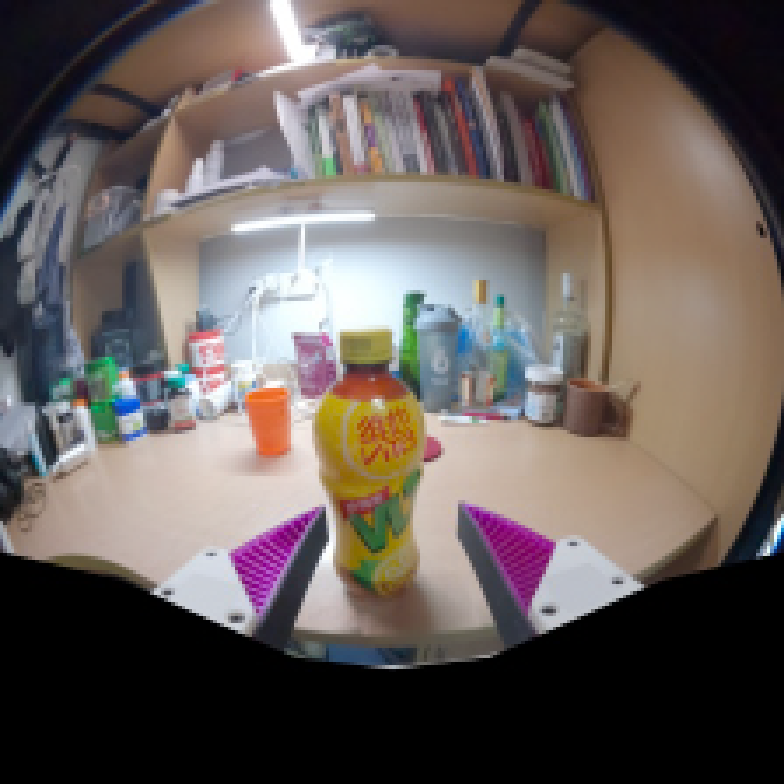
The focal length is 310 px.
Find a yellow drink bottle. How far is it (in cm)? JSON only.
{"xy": [372, 474], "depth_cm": 16.0}
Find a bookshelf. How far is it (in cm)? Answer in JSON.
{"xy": [421, 134], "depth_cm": 44.3}
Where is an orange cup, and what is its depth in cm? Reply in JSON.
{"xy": [267, 418], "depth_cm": 43.0}
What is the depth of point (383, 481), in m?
0.16
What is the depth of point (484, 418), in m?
0.60
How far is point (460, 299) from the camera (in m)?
0.86
